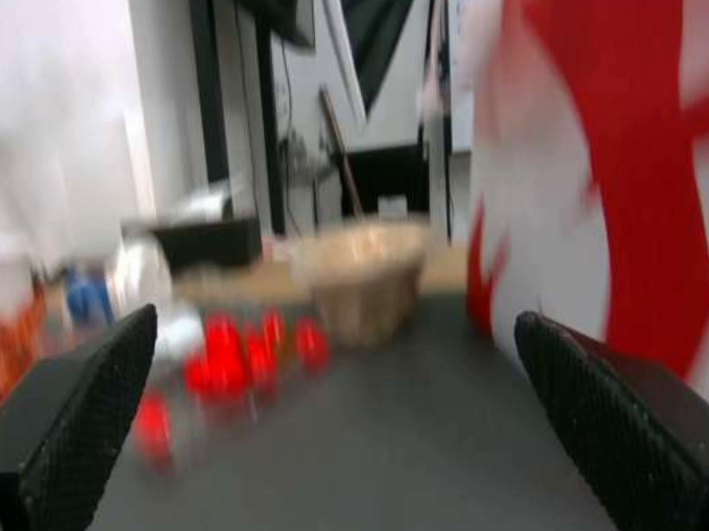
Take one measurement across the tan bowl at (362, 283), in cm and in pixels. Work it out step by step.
Physical size ≈ 11.3 cm
Opposite edges: (305, 283), (417, 283)
Apparent size = 417 − 305 = 112 px
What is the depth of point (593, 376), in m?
0.091
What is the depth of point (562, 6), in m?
0.229
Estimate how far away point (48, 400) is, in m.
0.081
